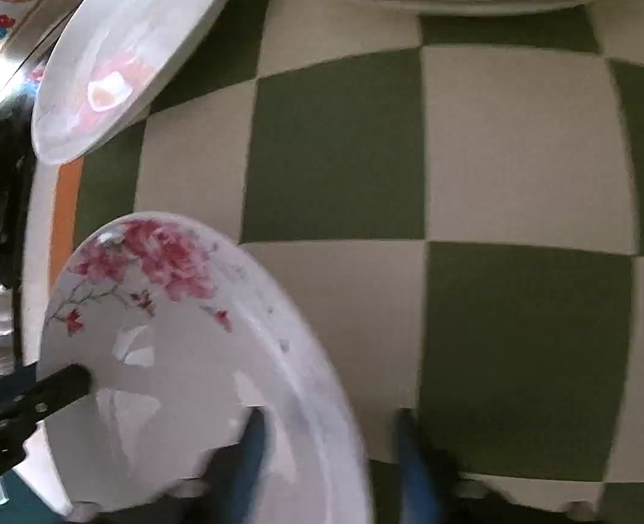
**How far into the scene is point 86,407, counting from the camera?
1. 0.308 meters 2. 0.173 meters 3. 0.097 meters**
2

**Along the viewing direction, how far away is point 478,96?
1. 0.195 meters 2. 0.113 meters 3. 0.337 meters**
2

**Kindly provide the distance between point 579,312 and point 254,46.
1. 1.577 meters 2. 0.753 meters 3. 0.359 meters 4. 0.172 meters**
4

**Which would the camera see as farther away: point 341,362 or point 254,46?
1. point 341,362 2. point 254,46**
2

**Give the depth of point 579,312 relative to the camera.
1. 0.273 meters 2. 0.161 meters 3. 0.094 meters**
3

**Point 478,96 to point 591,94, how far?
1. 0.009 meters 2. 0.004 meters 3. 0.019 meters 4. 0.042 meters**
4

